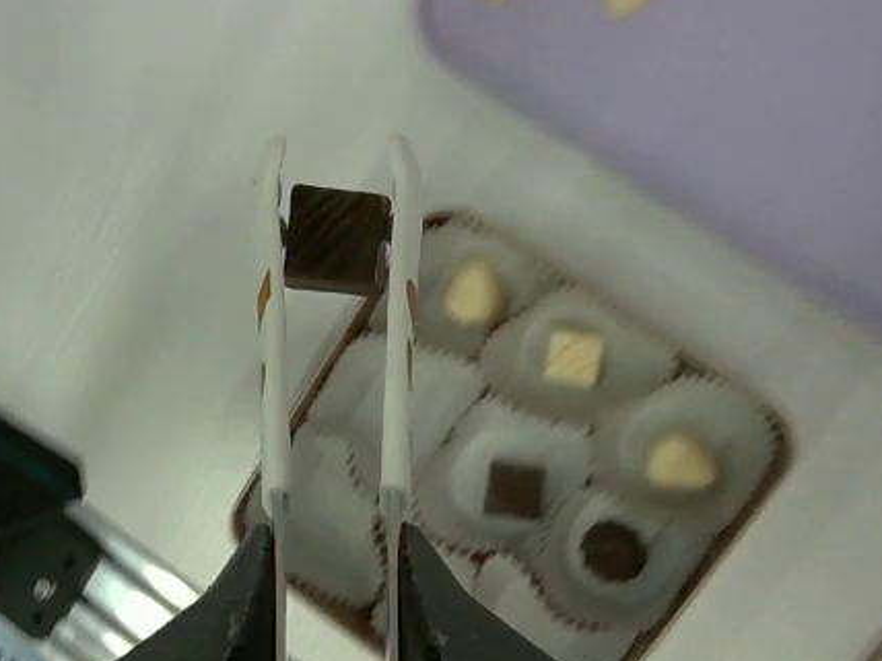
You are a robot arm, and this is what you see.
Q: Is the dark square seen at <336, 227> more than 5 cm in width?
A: No.
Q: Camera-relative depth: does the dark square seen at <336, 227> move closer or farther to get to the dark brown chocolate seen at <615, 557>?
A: Farther.
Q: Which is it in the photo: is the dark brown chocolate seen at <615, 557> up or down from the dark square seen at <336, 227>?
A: Down.
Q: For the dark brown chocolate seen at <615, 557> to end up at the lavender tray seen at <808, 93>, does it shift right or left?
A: Right.
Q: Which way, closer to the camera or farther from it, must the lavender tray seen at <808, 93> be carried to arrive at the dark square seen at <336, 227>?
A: Closer.
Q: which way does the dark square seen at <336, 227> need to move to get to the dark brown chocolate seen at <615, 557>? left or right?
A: Right.
